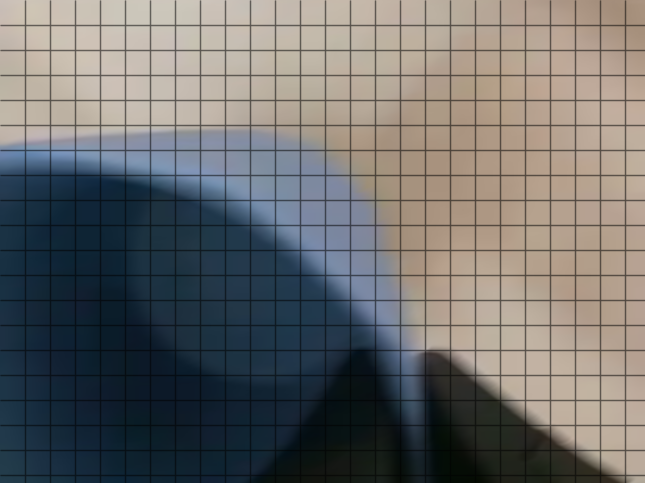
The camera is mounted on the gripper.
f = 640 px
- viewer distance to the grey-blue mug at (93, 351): 15.1 centimeters
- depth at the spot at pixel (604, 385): 20.9 centimeters
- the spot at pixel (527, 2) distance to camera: 19.0 centimeters
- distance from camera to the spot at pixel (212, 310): 17.0 centimeters
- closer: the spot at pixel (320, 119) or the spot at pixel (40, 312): The spot at pixel (40, 312)
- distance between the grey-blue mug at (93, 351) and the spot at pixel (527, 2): 15.5 centimeters
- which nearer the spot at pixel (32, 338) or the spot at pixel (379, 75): The spot at pixel (32, 338)
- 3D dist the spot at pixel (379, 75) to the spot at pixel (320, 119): 2.2 centimeters
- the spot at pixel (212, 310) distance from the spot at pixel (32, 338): 4.7 centimeters
